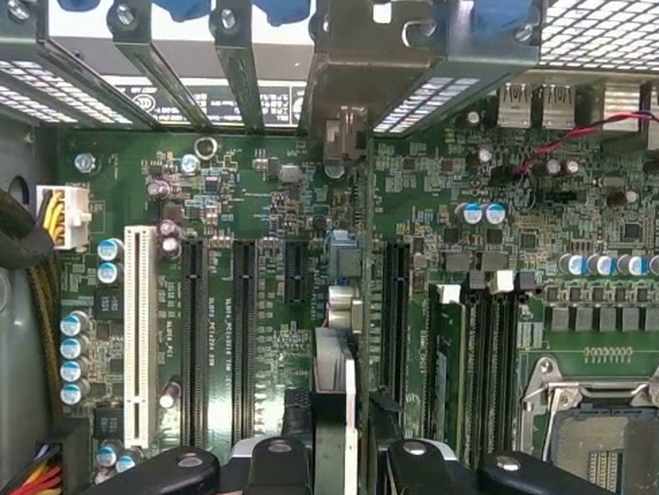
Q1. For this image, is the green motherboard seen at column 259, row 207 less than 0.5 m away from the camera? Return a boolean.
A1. true

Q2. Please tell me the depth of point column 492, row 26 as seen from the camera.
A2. The depth is 10.5 cm.

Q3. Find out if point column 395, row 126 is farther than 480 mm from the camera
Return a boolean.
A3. false

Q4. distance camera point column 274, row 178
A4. 21.6 cm from the camera.

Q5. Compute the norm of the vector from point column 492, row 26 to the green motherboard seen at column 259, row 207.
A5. It comes to 13.0 cm.

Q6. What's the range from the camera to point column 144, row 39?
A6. Close to 10.6 cm.

